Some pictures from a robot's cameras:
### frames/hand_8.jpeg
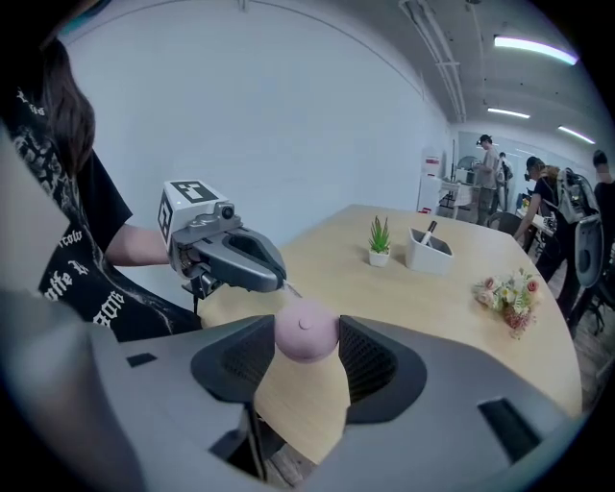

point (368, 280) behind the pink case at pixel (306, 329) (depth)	240 mm
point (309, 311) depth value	110 mm
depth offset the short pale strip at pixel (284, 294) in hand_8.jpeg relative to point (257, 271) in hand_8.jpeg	201 mm
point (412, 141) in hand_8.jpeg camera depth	1348 mm
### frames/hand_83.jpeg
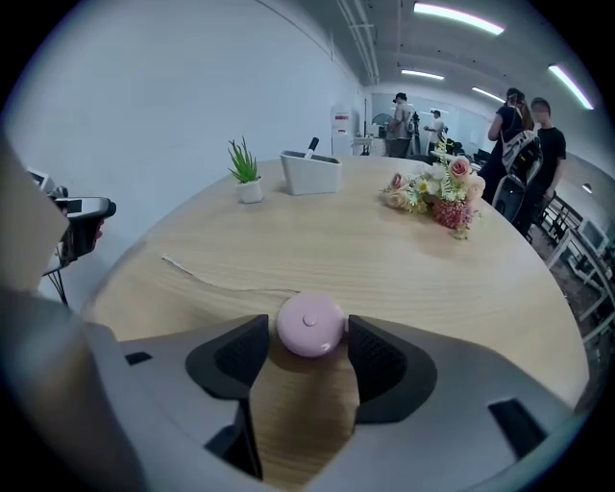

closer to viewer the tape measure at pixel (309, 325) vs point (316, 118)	The tape measure at pixel (309, 325)
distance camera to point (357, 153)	3183 mm
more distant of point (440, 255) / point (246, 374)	Point (440, 255)
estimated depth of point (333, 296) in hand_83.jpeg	129 mm
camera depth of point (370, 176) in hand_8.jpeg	1076 mm
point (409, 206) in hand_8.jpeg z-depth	1794 mm
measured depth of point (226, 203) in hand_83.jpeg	332 mm
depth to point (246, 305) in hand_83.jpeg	129 mm
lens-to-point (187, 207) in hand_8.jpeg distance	133 mm
